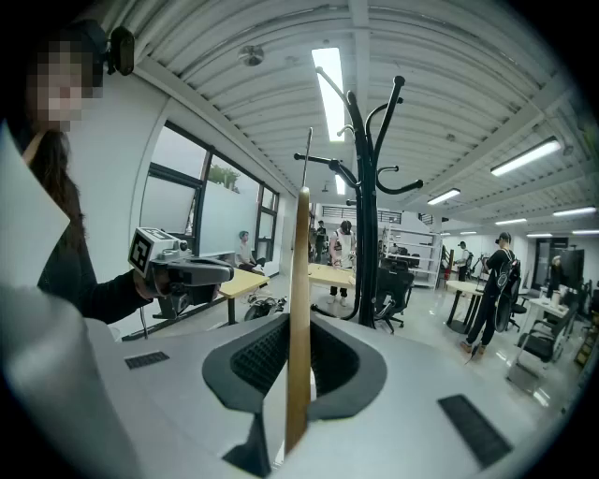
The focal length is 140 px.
The distance between the camera and the spot at pixel x=288, y=180 comes out to 383 cm.
The z-distance from the camera to the spot at pixel x=180, y=226 is 167 cm.
Measured from the camera, the spot at pixel x=286, y=250 is 429 cm away.
From the viewpoint of this photo, the spot at pixel x=361, y=144 is 30 cm away.
The distance of the spot at pixel x=288, y=180 from the spot at pixel x=361, y=144 is about 387 cm.
